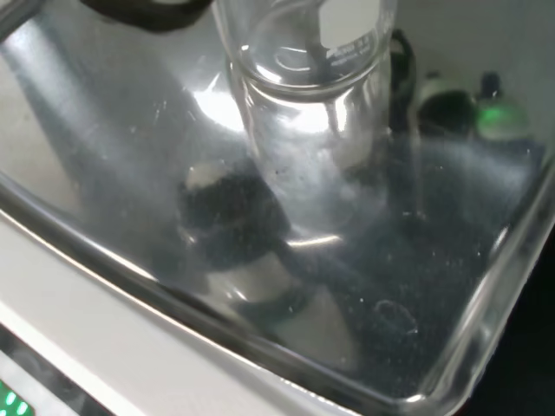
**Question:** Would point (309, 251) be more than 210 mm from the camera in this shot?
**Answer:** No.

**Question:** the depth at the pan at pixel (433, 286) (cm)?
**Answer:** About 11.7 cm.

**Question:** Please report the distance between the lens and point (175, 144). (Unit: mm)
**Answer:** The depth is 147 mm.

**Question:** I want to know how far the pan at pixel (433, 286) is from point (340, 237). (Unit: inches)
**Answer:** Close to 0.9 in.

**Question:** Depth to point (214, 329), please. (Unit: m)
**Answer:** About 0.114 m from the camera.

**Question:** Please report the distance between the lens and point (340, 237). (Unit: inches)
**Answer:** Somewhere near 5.0 in.

